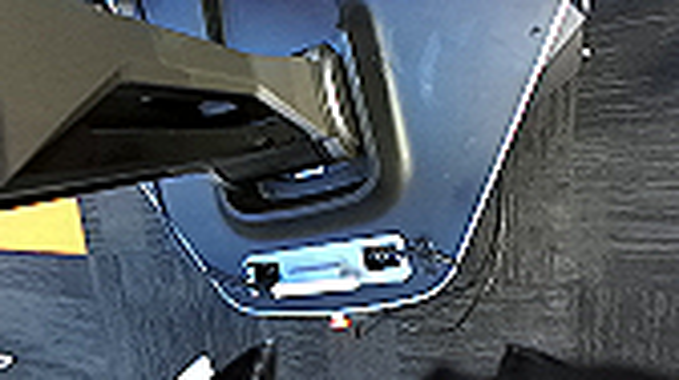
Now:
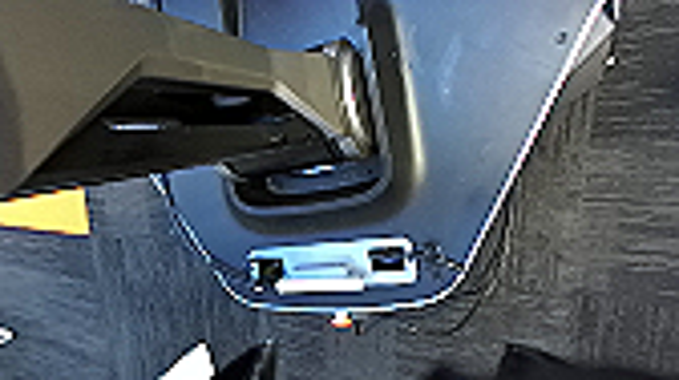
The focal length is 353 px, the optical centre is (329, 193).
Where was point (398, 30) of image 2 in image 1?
[377, 32]
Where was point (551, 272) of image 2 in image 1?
[547, 264]
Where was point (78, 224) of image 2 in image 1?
[74, 244]
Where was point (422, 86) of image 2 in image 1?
[404, 85]
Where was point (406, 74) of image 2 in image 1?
[387, 74]
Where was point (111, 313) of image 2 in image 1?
[111, 331]
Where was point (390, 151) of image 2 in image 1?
[376, 149]
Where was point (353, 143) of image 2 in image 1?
[341, 145]
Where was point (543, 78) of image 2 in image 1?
[520, 70]
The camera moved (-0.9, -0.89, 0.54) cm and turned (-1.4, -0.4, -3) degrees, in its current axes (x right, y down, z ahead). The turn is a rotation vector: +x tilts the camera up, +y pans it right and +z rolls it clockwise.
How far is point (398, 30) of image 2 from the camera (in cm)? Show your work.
Same point in image 1: (377, 32)
Lens distortion: small
Without the rotation = (377, 32) rotated by (1.4, 0.4, 3) degrees = (389, 24)
Disparity in x = 389 - 398 = -9 px, too small to triangulate
Depth ~ 39.3 cm
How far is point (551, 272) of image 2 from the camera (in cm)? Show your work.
Same point in image 1: (547, 264)
Lens distortion: small
Without the rotation = (547, 264) rotated by (1.4, 0.4, 3) degrees = (546, 267)
Disparity in x = 546 - 551 = -5 px, too small to triangulate
Depth ~ 64.6 cm
